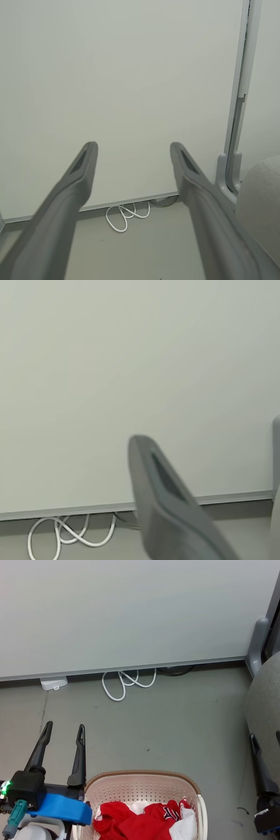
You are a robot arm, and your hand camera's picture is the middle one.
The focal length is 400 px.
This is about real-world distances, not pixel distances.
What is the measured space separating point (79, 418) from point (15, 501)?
255mm

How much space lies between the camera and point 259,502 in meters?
0.951

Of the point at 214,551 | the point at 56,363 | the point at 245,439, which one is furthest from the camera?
the point at 245,439

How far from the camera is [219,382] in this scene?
75.3 cm

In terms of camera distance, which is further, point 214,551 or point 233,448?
point 233,448

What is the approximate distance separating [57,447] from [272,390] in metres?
0.412

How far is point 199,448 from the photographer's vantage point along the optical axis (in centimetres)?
80.7

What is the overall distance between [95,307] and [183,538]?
2.130 feet

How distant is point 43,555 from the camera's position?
2.756 feet

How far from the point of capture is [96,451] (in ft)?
2.633

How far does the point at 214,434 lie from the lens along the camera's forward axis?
79.6 centimetres

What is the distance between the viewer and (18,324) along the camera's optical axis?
0.688 m

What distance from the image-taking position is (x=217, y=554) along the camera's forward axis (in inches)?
2.96

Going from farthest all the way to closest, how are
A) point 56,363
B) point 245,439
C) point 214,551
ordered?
1. point 245,439
2. point 56,363
3. point 214,551

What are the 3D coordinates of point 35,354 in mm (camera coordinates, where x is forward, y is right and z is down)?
(712, -192, -122)

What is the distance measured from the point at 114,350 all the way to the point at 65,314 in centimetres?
10.7

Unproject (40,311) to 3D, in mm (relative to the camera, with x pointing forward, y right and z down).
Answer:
(681, -176, -192)

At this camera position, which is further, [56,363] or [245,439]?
[245,439]

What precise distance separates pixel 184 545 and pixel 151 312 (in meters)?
0.649

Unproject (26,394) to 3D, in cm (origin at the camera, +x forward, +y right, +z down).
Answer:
(74.4, -22.0, -5.0)

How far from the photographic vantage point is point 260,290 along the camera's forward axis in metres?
0.690

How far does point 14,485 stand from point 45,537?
15.4cm
